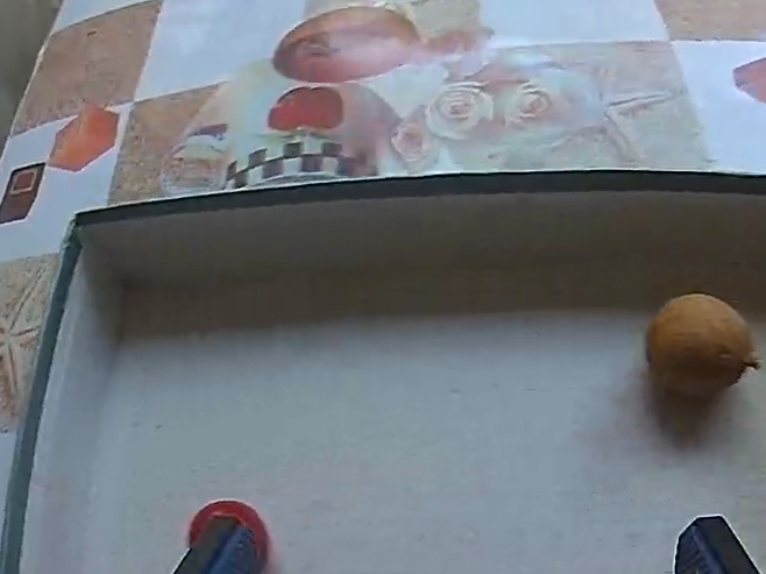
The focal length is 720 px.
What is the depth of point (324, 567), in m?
0.17
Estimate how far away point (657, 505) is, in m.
0.17
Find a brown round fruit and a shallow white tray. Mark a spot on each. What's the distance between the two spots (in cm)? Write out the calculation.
Brown round fruit: pixel (697, 345), depth ≈ 16.4 cm
Shallow white tray: pixel (460, 225), depth ≈ 18.4 cm
Offset across the image ≈ 6.4 cm
Depth offset = 18.4 - 16.4 = 2.0 cm
Distance = √(offset across the image² + depth offset²) = √(6.4² + 2.0²) = 6.7 cm
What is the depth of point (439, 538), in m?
0.17
